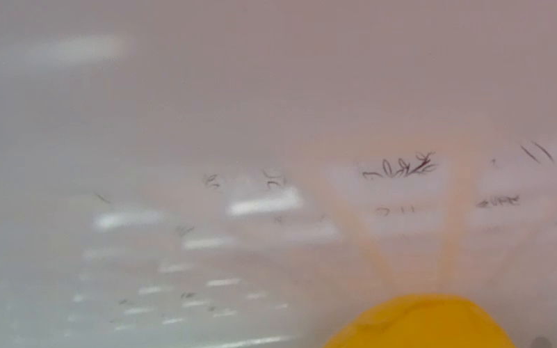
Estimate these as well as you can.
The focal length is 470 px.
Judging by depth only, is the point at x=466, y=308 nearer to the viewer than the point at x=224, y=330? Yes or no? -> yes
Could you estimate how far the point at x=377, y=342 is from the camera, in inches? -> 2.9
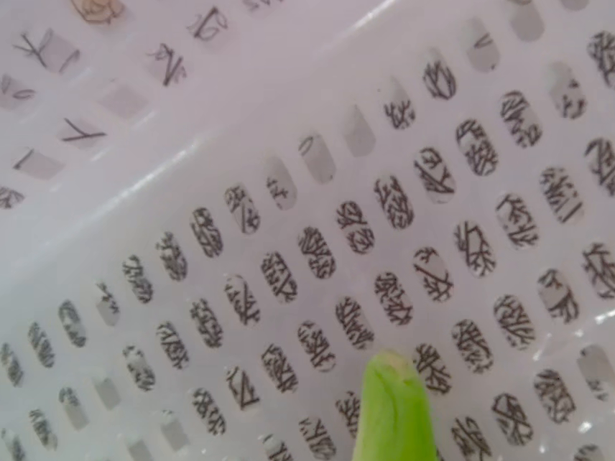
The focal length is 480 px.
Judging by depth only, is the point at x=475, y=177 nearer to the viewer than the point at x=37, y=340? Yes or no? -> yes
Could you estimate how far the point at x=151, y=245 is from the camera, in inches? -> 4.7
